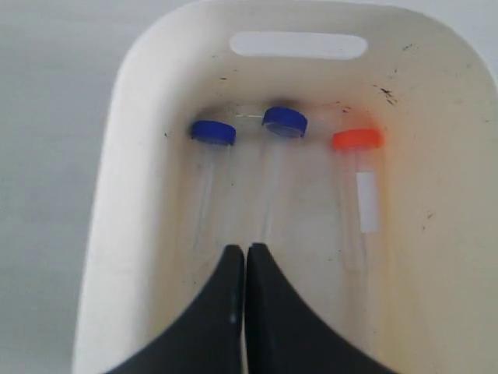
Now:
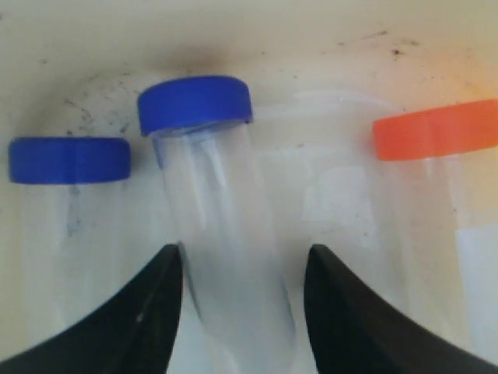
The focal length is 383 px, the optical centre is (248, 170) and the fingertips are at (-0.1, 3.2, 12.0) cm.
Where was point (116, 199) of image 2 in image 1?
[227, 154]
